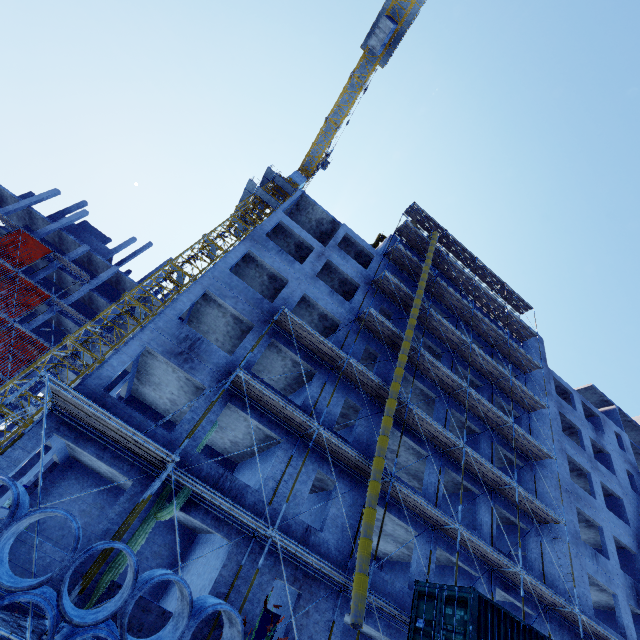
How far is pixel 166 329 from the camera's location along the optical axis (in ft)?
44.6

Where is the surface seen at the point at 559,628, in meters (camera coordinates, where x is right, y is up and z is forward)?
(12.37, -15.94, 16.53)

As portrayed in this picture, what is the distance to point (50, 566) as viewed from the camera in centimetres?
875

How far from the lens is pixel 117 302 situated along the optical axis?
24031 mm

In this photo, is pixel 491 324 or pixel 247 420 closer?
pixel 247 420

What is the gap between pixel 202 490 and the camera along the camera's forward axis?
1030cm

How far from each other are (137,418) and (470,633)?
1203cm

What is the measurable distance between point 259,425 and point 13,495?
8.63 metres

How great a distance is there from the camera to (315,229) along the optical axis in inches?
1014

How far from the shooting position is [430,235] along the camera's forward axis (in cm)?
2664

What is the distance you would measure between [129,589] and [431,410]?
19.9 m

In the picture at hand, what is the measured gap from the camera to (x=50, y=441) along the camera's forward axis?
1184 centimetres

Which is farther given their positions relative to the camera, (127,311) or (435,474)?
(127,311)

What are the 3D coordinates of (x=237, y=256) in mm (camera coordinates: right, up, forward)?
(-4536, 3491, 17594)

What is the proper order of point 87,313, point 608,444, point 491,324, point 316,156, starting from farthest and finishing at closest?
point 316,156, point 87,313, point 608,444, point 491,324

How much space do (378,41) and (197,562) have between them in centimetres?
4504

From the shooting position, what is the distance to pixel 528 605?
16234mm

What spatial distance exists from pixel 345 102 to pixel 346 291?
29649mm

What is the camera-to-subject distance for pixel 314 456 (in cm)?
1423

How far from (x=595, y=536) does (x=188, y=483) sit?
31.7 metres

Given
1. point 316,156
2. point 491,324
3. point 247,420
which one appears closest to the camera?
point 247,420

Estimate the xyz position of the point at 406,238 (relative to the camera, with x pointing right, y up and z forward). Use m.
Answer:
(7.51, 7.08, 27.80)

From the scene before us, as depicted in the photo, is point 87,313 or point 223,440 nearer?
point 223,440
